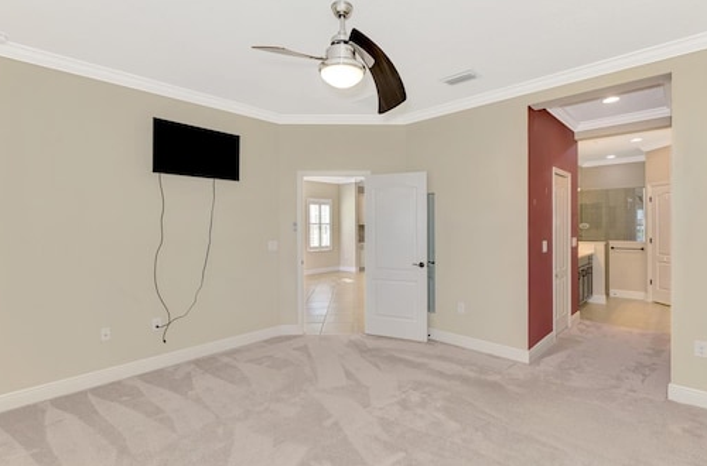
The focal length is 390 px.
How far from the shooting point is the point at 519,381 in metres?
3.40

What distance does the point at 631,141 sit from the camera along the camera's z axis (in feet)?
19.6

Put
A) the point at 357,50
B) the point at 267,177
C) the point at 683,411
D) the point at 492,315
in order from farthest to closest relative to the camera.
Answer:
1. the point at 267,177
2. the point at 492,315
3. the point at 683,411
4. the point at 357,50

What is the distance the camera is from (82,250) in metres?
3.49

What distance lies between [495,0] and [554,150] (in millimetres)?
2736

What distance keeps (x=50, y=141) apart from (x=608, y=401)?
5.00 m

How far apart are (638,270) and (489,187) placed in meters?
4.70

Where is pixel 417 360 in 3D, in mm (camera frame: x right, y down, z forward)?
(678, 1323, 3984)

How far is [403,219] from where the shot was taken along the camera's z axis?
4.75 meters

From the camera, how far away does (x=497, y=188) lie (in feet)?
13.4

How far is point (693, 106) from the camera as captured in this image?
9.29ft

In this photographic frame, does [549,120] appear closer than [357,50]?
No

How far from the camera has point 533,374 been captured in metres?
3.55

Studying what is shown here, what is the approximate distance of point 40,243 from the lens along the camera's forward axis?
10.7ft

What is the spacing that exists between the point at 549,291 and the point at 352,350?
236 cm

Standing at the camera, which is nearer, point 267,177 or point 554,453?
point 554,453

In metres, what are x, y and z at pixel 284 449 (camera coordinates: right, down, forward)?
(-0.42, 1.36, 2.46)

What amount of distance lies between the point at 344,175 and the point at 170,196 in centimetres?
206

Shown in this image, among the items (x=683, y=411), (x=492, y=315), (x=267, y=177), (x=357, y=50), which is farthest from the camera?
(x=267, y=177)

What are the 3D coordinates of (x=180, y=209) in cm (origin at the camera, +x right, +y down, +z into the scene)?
(-179, -25, 411)

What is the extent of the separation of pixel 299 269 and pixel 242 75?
2426mm

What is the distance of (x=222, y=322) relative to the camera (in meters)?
4.47

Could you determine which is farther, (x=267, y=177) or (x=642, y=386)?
(x=267, y=177)
